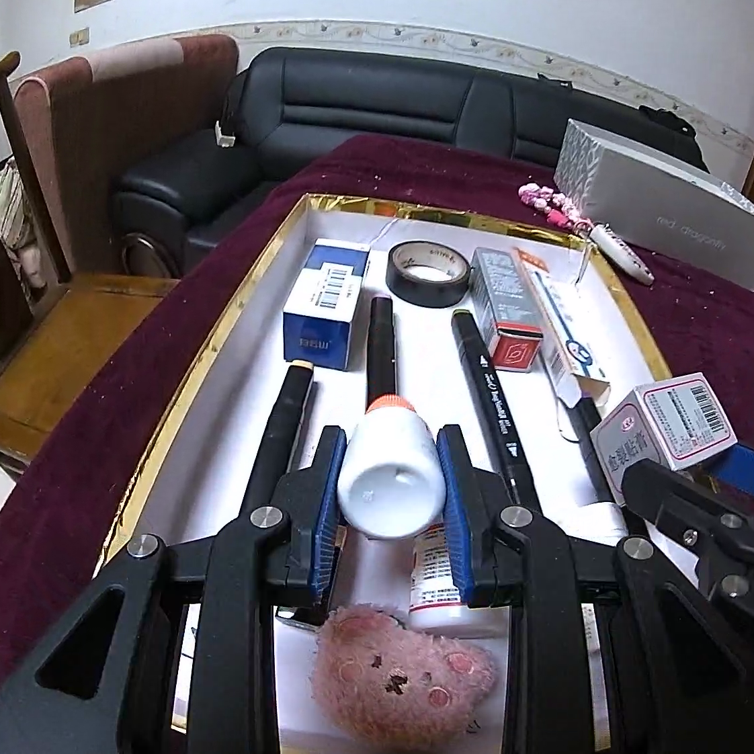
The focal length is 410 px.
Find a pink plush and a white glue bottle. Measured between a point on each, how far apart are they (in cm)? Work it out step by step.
Pink plush: pixel (399, 681), depth ~ 8.5 cm
White glue bottle: pixel (392, 486), depth ~ 9.3 cm
Gap in the image plane ~ 6.0 cm
Depth gap = 9.3 - 8.5 = 0.8 cm
Straight-line distance = sqrt(gap in the image plane**2 + depth gap**2) = sqrt(6.0**2 + 0.8**2) = 6.1 cm
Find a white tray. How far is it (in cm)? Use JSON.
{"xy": [211, 345], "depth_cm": 16.5}
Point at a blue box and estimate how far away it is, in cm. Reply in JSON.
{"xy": [325, 301], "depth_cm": 20.1}
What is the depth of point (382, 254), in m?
0.30
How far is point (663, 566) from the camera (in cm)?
5.7
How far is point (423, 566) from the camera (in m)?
0.12
